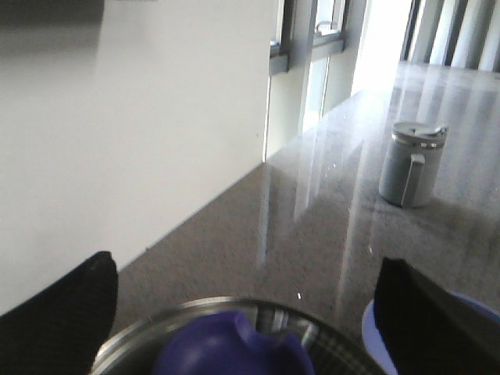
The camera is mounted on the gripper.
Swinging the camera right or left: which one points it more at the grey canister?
Right.

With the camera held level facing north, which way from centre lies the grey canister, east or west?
East.

